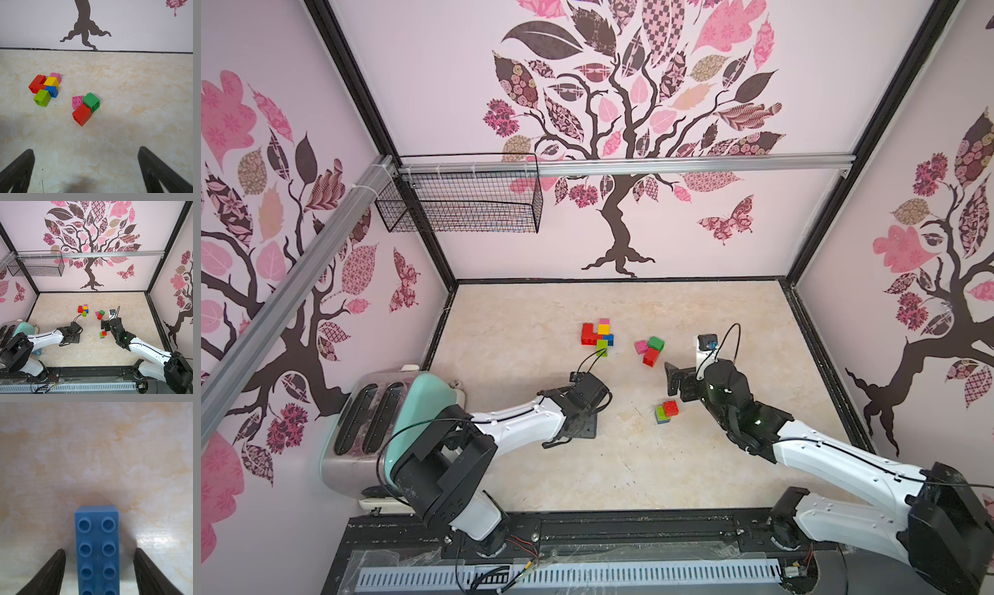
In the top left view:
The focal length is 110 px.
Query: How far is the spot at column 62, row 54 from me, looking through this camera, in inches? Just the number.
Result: 19.8
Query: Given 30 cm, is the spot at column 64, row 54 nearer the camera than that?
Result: No.
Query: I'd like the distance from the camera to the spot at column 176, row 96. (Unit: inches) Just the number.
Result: 13.4
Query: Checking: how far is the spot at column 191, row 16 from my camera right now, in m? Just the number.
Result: 0.415
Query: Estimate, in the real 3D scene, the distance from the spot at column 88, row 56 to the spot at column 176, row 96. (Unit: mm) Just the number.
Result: 347
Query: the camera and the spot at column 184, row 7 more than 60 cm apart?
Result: No.
